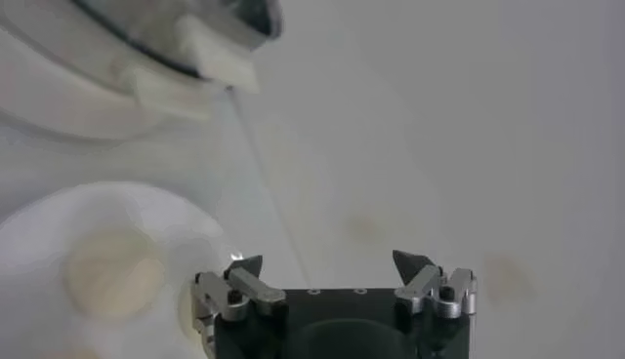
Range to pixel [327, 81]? about 589 millimeters
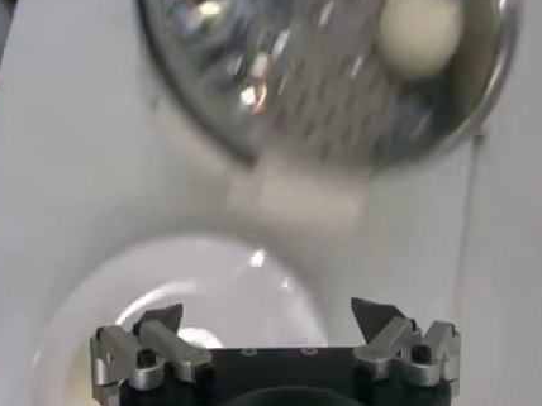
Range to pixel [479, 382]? about 565 millimeters
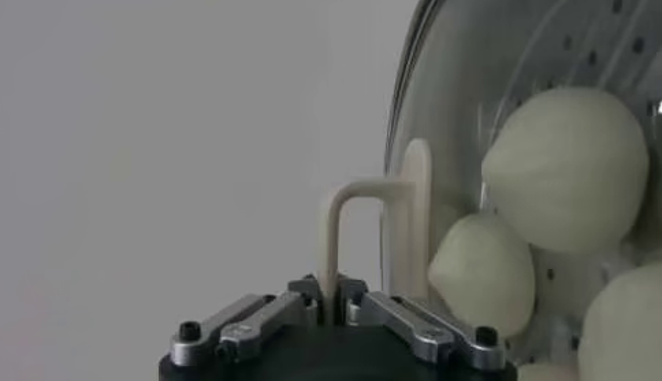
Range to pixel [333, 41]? about 498 millimeters
